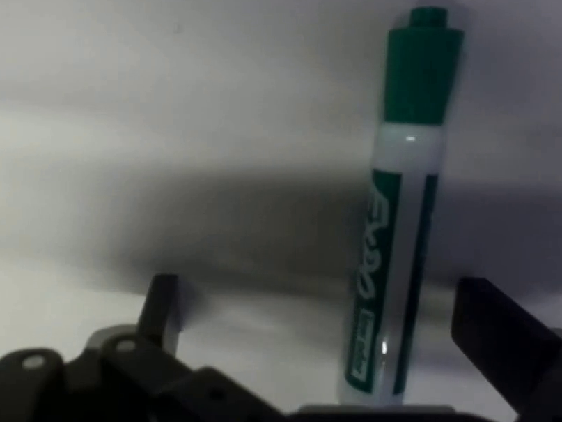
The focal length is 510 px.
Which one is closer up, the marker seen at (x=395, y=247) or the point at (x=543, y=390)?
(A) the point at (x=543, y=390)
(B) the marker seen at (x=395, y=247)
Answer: A
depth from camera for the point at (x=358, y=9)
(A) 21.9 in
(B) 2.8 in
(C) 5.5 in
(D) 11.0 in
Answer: C
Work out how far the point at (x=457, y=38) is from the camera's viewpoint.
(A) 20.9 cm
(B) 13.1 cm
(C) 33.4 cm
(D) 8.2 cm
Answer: B
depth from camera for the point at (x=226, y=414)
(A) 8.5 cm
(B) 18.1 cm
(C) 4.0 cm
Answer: A
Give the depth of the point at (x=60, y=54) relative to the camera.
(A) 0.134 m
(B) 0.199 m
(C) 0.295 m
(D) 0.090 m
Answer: A
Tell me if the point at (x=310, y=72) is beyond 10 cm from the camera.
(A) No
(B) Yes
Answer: B
